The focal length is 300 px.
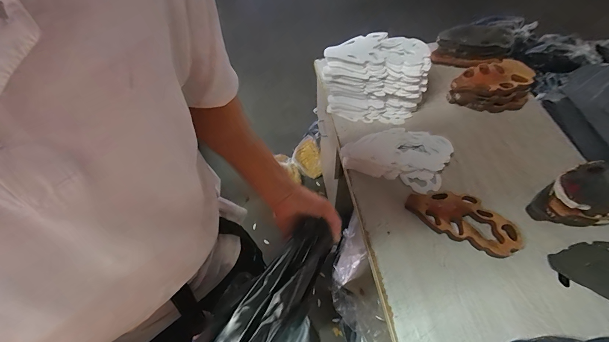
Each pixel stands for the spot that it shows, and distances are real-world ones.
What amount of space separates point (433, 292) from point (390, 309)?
93 millimetres

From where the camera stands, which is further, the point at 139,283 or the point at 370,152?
the point at 370,152

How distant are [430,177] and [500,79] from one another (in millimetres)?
333

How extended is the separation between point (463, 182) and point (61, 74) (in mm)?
759

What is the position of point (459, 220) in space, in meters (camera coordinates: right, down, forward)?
(0.328, 0.106, 0.633)

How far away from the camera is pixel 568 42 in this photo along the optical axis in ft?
4.920

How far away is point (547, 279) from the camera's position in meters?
0.582

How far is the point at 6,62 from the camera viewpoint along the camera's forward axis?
135mm

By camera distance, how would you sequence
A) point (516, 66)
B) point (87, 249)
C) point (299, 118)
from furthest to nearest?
point (299, 118) > point (516, 66) > point (87, 249)

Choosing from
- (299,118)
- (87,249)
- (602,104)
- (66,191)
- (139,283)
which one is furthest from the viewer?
(299,118)

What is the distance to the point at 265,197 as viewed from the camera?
0.481m

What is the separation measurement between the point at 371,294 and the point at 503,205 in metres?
0.464

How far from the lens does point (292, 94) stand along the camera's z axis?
2008 millimetres

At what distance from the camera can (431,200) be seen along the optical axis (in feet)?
2.181

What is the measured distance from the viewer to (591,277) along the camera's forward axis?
0.569 meters

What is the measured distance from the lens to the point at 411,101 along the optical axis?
76.5 cm

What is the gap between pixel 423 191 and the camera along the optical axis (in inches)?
27.16

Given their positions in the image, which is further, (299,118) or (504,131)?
(299,118)

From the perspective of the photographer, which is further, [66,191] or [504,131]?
[504,131]

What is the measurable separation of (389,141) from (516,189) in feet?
1.008

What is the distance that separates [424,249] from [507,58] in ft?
1.919

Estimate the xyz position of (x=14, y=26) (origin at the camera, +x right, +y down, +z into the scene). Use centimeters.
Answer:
(-13.0, -6.5, 13.4)

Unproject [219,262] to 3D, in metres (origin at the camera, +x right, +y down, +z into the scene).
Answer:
(-0.151, 0.163, 0.532)
